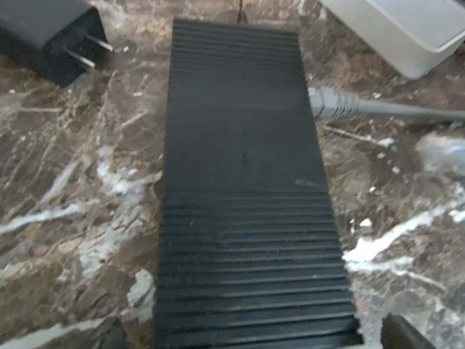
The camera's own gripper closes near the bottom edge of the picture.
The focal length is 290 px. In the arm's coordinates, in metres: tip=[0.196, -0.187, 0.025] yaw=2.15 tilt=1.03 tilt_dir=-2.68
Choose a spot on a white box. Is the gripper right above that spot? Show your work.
White box: pixel (408, 20)
Where the gripper would land: (249, 336)
Offset right in the picture ≈ 0.105 m
Offset up in the picture ≈ 0.172 m
Picture right, in the arm's axes = (cos(yaw), sin(yaw)) = (cos(2.15), sin(2.15)) = (-0.547, 0.837)
Picture up, in the arm's axes = (-sin(yaw), cos(yaw)) = (-0.837, -0.547)
Move = offset right * picture right + offset up * picture up = 0.105 * (-0.547, 0.837) + 0.172 * (-0.837, -0.547) = (-0.201, -0.006) m
Target = tip + move = (0.196, -0.187) + (-0.201, -0.006) = (-0.005, -0.193) m
Length of the move = sqrt((-0.201)^2 + (-0.006)^2) = 0.201 m
Lined up (within 0.02 m)? 0.201 >= 0.02, so no
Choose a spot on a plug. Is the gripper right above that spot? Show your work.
Plug: pixel (34, 22)
Where the gripper would land: (249, 336)
Offset right in the picture ≈ -0.099 m
Offset up in the picture ≈ 0.115 m
Picture right, in the arm's axes = (cos(yaw), sin(yaw)) = (cos(2.15), sin(2.15)) = (-0.547, 0.837)
Picture up, in the arm's axes = (-sin(yaw), cos(yaw)) = (-0.837, -0.547)
Move = offset right * picture right + offset up * picture up = -0.099 * (-0.547, 0.837) + 0.115 * (-0.837, -0.547) = (-0.042, -0.146) m
Target = tip + move = (0.196, -0.187) + (-0.042, -0.146) = (0.154, -0.333) m
Length of the move = sqrt((-0.042)^2 + (-0.146)^2) = 0.152 m
Lined up (within 0.02 m)? 0.152 >= 0.02, so no
